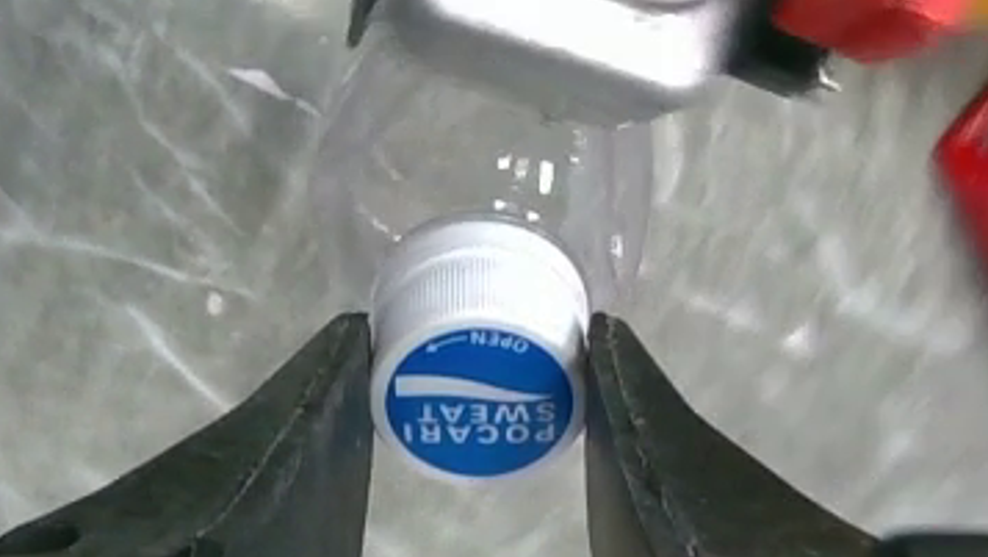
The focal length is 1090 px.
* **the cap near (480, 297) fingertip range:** 1.3 centimetres
